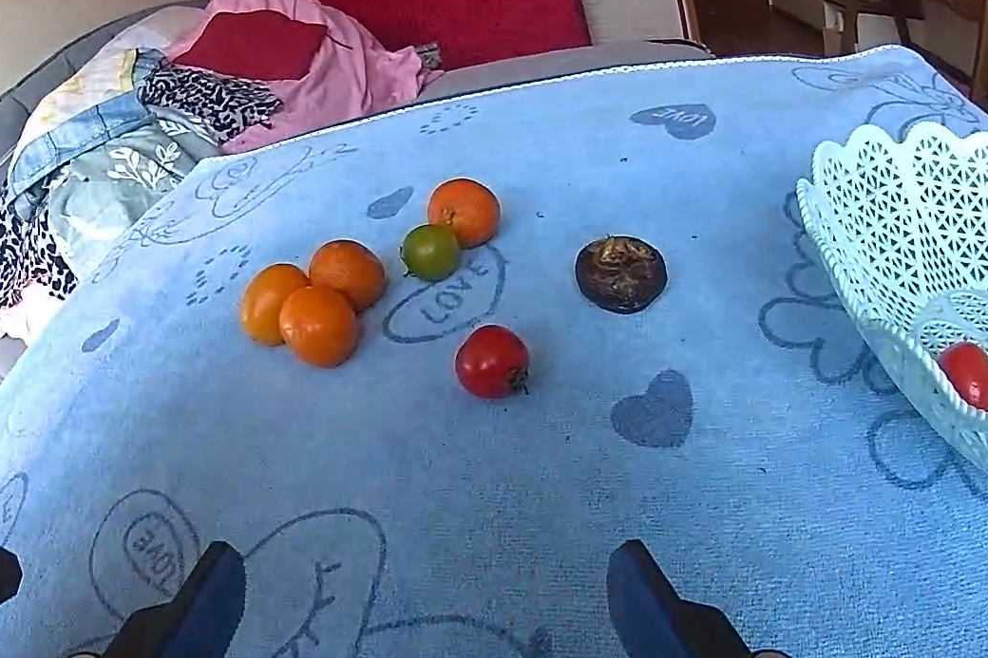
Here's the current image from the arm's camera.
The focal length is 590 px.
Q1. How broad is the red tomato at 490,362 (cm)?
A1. 3

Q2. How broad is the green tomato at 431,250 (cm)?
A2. 3

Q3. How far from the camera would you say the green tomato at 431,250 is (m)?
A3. 0.29

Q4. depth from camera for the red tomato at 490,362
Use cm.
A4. 22

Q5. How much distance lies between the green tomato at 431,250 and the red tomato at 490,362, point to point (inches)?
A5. 4

